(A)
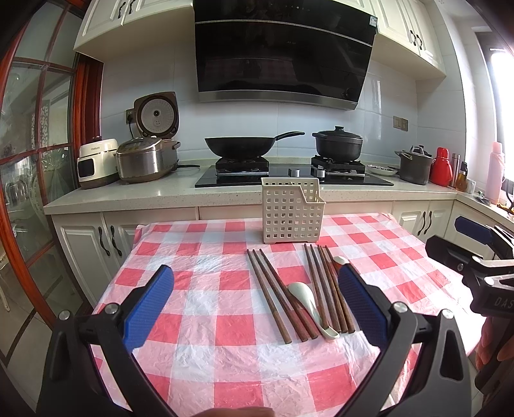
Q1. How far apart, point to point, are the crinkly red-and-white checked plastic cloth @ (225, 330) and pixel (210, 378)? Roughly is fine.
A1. Roughly 0.08 m.

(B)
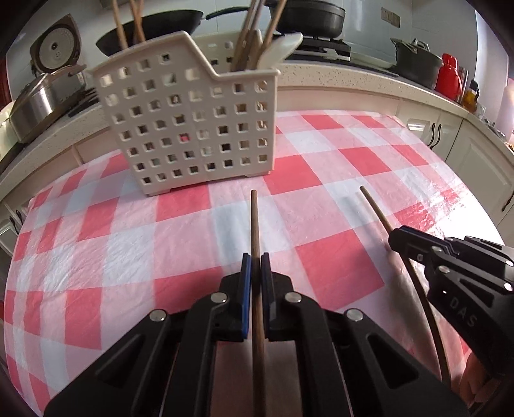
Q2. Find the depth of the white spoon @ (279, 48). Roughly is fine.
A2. Roughly 0.12 m.

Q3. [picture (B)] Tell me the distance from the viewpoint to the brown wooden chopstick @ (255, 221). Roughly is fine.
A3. Roughly 0.15 m.

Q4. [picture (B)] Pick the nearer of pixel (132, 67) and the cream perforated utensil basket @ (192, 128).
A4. Pixel (132, 67).

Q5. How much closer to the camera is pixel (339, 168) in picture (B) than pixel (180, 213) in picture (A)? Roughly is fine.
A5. 0.38 m.

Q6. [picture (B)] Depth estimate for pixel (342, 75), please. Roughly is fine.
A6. Roughly 0.27 m.

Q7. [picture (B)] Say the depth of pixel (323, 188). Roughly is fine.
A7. Roughly 0.19 m.

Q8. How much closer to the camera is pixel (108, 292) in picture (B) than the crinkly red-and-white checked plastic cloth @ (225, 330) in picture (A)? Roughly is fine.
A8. 0.13 m.

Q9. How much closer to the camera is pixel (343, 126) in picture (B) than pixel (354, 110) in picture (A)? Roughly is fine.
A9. 0.78 m.

